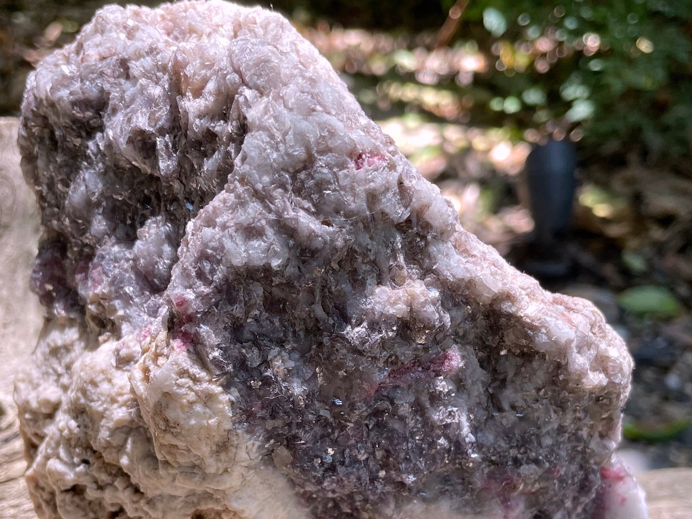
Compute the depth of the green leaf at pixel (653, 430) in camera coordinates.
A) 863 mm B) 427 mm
A)

